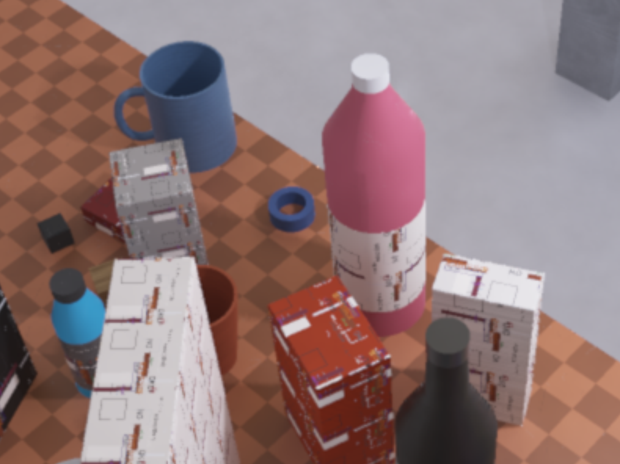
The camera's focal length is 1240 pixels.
Who's farther from the camera here, the bottle located at (444,461) or pixel (407,366)?
A) the bottle located at (444,461) B) pixel (407,366)
B
So how far is the bottle located at (444,461) from pixel (98,340)?
A) 10 inches B) 22 inches C) 6 inches D) 15 inches
D
What distance separates pixel (302,442) from the camera?
A) 27 inches B) 16 inches C) 44 inches
C
camera to pixel (327,177) distance pls
A) 42 inches B) 145 inches C) 269 inches D) 78 inches
A
What's the range from the camera to pixel (390,297)?
A) 45 inches B) 92 inches C) 22 inches D) 188 inches
A
